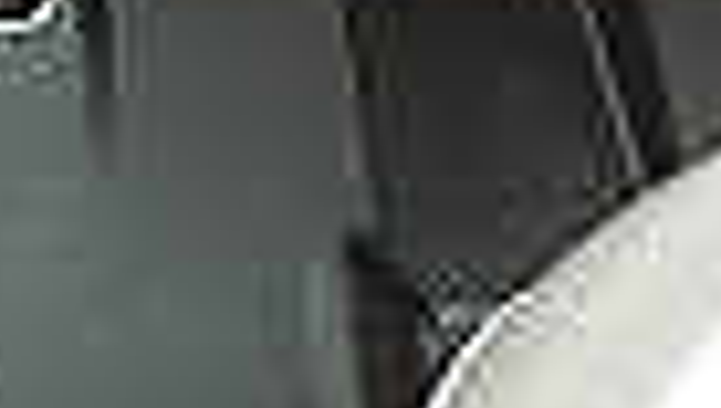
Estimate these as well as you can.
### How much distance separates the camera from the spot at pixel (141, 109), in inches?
Depth: 17.3 in.

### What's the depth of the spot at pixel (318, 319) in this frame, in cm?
Around 44.3 cm.

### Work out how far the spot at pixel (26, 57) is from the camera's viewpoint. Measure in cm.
Maybe 42.6 cm.

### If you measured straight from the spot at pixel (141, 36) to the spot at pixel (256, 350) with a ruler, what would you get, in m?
They're about 0.159 m apart.

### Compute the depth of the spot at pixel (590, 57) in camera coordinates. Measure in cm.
Around 59.8 cm.

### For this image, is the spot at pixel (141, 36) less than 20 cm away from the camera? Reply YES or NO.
NO

